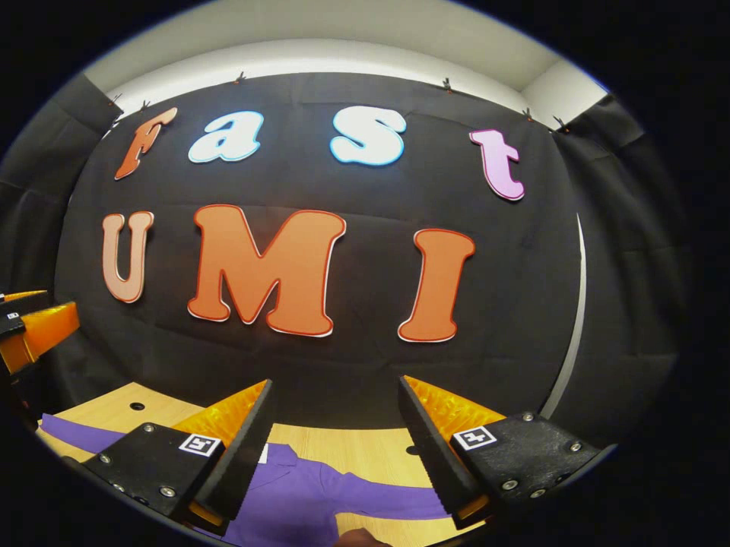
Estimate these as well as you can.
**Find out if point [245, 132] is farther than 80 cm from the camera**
no

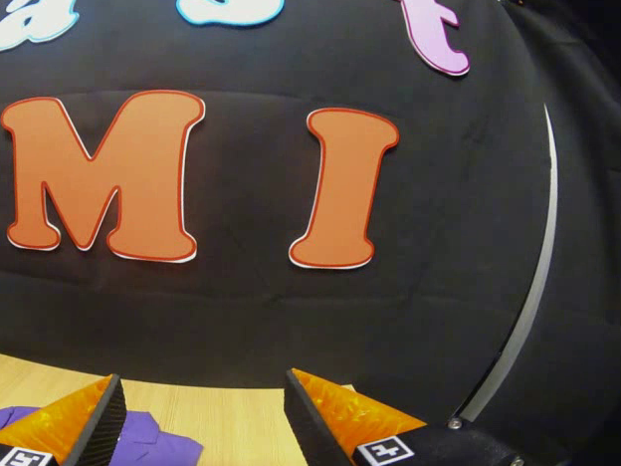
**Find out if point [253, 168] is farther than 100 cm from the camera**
no

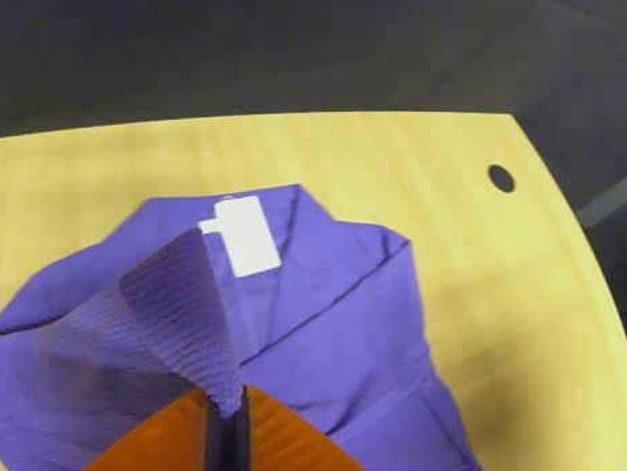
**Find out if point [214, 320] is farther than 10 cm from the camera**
yes

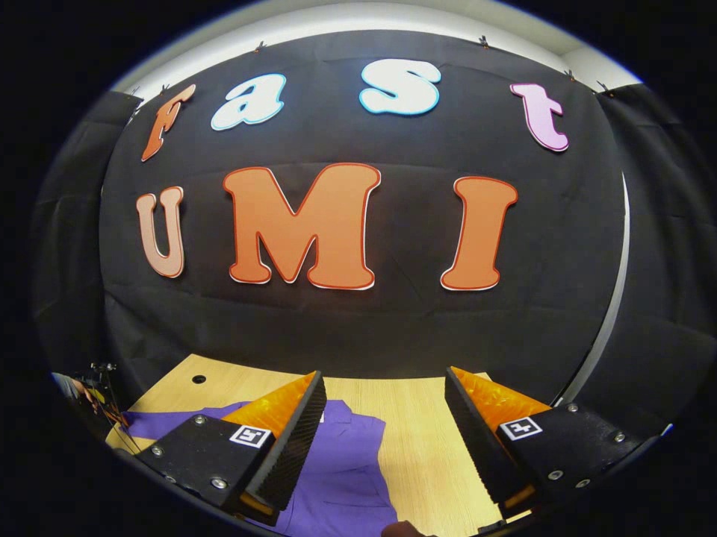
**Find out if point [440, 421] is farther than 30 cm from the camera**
yes

